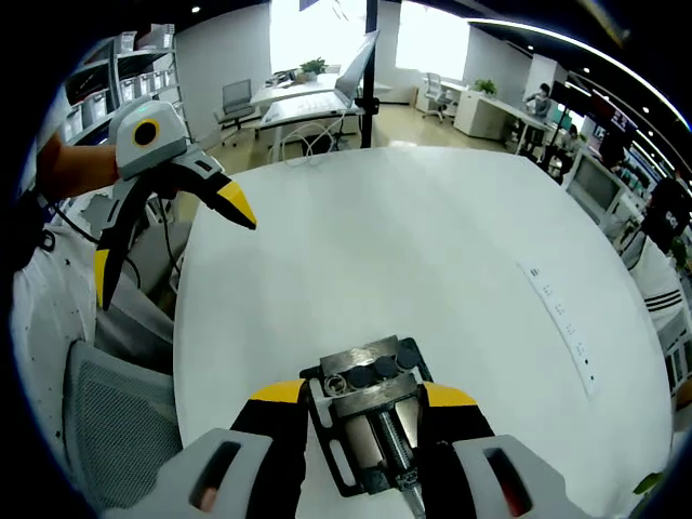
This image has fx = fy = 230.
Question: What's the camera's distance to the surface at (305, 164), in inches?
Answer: 19.9 in

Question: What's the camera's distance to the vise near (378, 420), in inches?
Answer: 7.1 in

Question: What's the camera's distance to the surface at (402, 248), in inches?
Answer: 13.8 in

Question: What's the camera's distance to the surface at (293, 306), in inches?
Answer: 11.3 in

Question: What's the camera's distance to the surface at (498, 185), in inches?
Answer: 20.0 in

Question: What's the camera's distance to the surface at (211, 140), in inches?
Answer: 91.8 in

